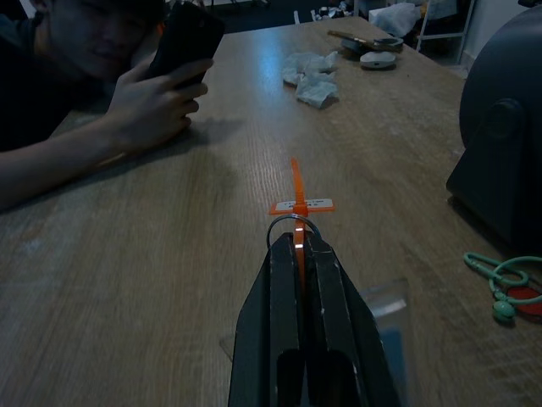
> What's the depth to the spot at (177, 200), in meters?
approx. 0.368m
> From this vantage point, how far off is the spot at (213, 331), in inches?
approx. 9.5in
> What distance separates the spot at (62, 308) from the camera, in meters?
approx. 0.270m
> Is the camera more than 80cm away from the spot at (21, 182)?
no
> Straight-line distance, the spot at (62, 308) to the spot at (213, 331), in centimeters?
approx. 13.0cm
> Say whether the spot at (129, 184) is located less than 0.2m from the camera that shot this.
no
